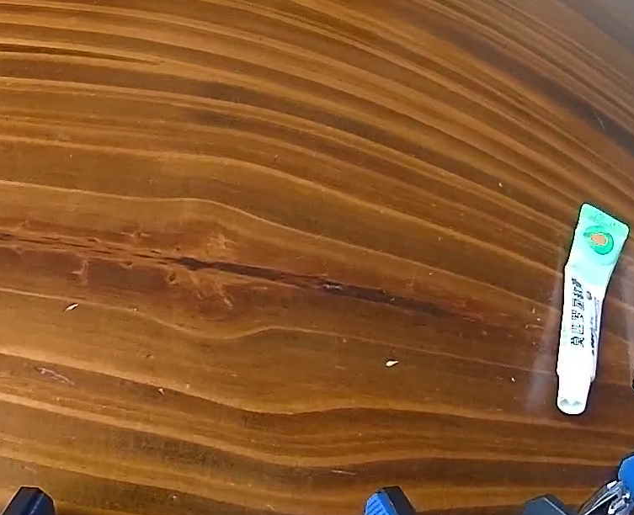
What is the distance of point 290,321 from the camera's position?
14.8cm

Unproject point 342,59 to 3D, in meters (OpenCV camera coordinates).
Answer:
(0.013, -0.084, 0.208)

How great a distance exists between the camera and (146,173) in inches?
6.00

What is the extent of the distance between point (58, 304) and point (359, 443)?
0.09 meters

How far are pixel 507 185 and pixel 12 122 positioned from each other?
0.19 metres

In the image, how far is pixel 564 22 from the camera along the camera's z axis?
1.104 feet

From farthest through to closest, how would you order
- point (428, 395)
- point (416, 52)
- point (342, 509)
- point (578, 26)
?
point (578, 26) → point (416, 52) → point (428, 395) → point (342, 509)

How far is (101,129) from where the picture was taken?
0.504ft

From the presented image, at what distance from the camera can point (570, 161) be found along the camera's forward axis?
9.67 inches

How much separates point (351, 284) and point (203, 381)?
0.183 ft

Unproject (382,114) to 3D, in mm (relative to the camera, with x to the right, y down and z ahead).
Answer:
(27, -57, 201)

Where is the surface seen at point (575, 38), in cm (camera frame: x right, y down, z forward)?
(19.8, -16.9, 33.0)

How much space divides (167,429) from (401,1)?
0.24 m

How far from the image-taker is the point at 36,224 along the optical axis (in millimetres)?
133

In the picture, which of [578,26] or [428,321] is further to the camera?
[578,26]

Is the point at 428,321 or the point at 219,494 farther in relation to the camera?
the point at 428,321

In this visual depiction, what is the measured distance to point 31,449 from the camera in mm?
107

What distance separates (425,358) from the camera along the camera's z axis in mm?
161

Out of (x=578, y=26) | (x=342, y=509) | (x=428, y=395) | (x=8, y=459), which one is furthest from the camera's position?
(x=578, y=26)

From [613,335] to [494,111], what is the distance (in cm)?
11.4

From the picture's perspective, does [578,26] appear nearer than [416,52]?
No

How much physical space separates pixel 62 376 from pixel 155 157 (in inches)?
2.91

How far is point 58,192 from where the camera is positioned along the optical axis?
13.9cm
